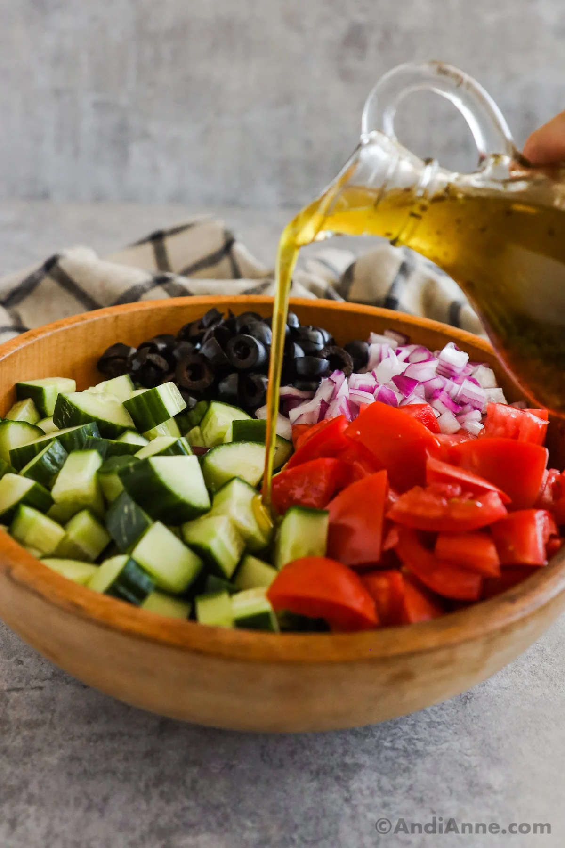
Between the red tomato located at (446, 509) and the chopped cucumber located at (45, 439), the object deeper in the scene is the chopped cucumber.
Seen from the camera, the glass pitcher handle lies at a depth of 50.0 centimetres.
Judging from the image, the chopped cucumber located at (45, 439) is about 4.3 centimetres long.
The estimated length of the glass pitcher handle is 5.8 centimetres.
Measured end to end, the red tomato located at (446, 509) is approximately 4.7 centimetres.
